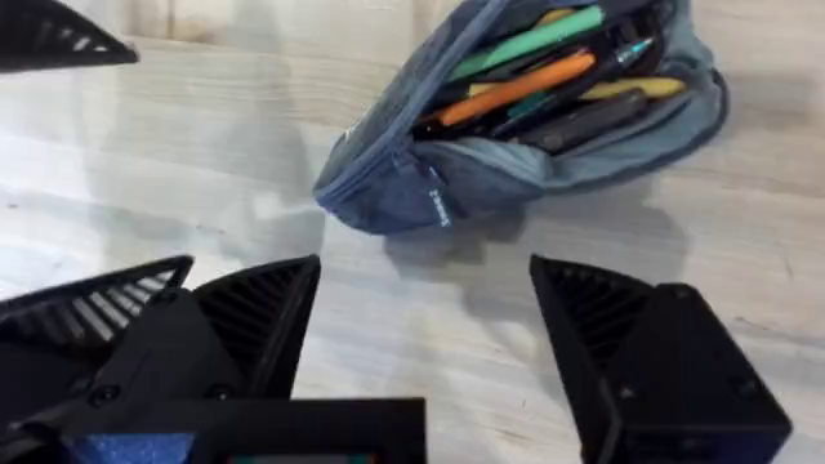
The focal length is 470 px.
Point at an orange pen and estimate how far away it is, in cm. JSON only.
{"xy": [569, 68], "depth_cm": 23.5}
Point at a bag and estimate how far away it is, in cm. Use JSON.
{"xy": [400, 184], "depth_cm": 25.3}
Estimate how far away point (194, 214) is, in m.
0.373
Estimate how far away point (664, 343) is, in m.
0.120
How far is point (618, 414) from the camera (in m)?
0.103
